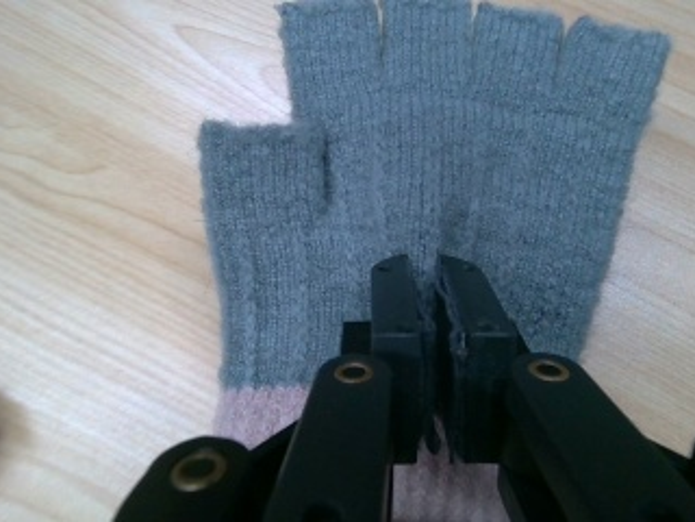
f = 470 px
> what depth is point (363, 101) at
[A] 10.3 cm [B] 16.9 cm
[A] 10.3 cm
> For this image, determine the depth of point (172, 283).
[A] 16.8 cm [B] 28.4 cm
[A] 16.8 cm
> How far into the scene is point (190, 377), counting from the camera?
[A] 16.1 cm [B] 31.3 cm
[A] 16.1 cm
> Straight-line distance, point (216, 75) to point (528, 233)?
[A] 7.6 cm [B] 24.3 cm [C] 13.6 cm
[C] 13.6 cm
> Estimate depth: point (528, 233).
[A] 21.8 cm [B] 10.1 cm
[B] 10.1 cm
> Depth of point (476, 453) from the viewer?
[A] 7.2 cm [B] 5.0 cm
[A] 7.2 cm
